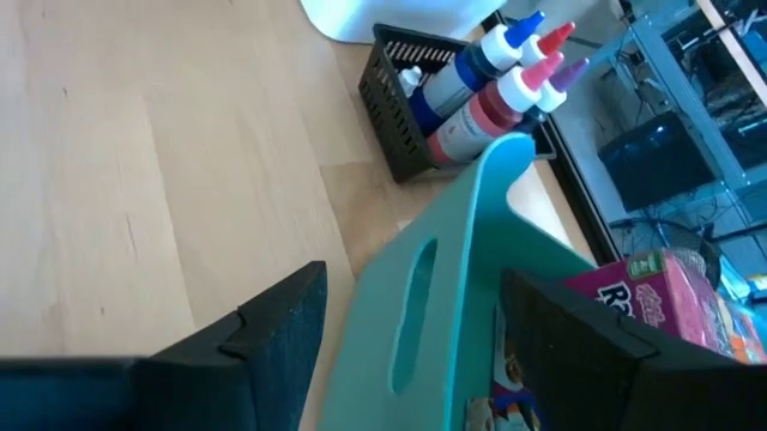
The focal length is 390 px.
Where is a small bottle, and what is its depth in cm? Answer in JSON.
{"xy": [485, 119], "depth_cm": 26.9}
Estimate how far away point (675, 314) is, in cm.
18.4
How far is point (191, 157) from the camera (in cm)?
21.5
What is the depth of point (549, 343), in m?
0.082
